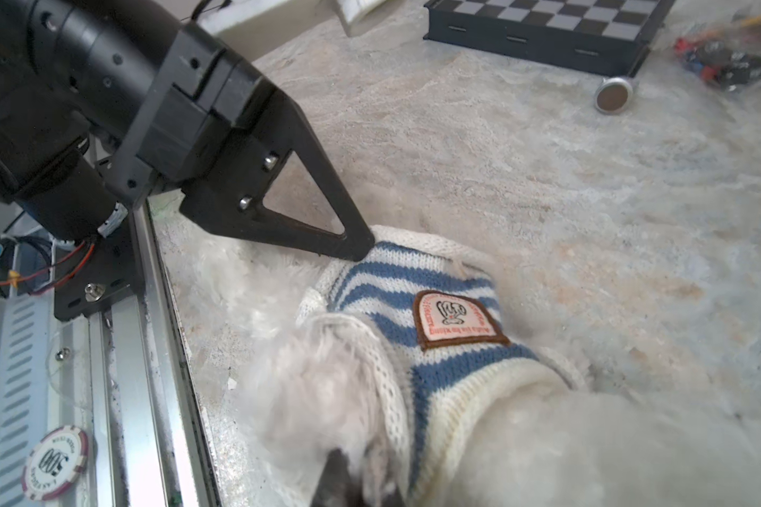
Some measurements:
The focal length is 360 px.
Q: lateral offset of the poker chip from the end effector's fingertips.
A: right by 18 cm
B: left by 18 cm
B
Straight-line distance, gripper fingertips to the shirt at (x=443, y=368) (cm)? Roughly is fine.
5 cm
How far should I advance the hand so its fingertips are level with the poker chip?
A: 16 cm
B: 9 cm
B
